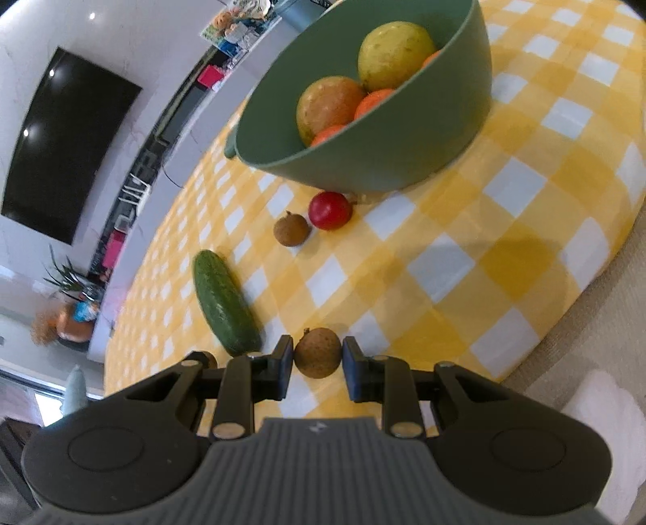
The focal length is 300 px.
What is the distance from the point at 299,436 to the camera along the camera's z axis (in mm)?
56

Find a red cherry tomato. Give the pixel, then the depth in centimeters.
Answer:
(330,209), 20.2 centimeters

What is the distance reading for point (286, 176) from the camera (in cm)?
16.5

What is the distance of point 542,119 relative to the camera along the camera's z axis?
12.9 cm

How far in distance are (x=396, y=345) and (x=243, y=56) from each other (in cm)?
174.9

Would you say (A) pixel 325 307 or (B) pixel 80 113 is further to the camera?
(B) pixel 80 113

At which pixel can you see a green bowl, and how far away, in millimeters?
[403,160], 137 millimeters

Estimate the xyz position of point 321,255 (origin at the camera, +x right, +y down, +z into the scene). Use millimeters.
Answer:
(2, -10, 221)

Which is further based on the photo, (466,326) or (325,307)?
(325,307)

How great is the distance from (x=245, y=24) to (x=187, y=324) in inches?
70.49

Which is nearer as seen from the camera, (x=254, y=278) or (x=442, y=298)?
(x=442, y=298)

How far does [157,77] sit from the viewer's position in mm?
1342

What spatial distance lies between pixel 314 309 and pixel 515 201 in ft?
0.48

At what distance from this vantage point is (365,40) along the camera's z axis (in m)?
0.17

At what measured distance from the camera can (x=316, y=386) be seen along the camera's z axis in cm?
18.4

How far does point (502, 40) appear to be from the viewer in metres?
0.16

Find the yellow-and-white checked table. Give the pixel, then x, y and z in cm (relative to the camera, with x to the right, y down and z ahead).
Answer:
(505, 259), at (9.3, -0.5, 13.0)

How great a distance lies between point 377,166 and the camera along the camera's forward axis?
140 mm

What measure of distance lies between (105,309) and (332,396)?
92.03 inches

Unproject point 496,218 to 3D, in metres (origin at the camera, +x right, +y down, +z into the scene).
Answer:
(0.094, -0.027, 0.139)
